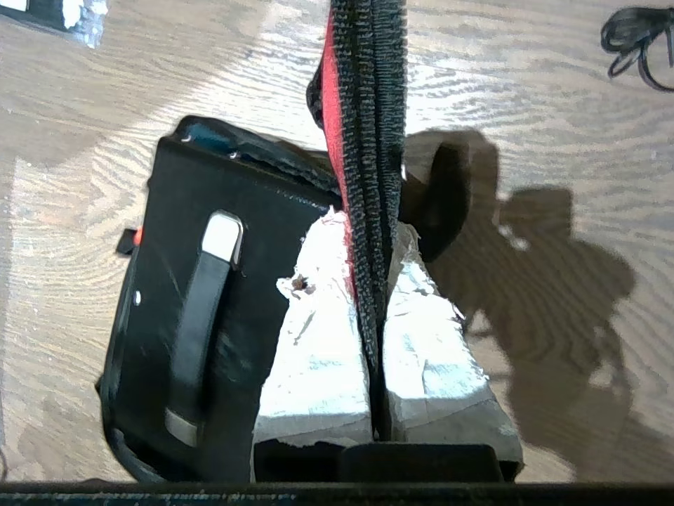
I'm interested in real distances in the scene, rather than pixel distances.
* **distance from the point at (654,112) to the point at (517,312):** 21.9 cm
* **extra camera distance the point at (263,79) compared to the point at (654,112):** 7.9 cm
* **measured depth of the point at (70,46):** 54.4 cm
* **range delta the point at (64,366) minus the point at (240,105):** 9.2 cm
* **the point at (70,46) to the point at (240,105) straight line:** 24.1 cm
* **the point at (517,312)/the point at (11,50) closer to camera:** the point at (517,312)
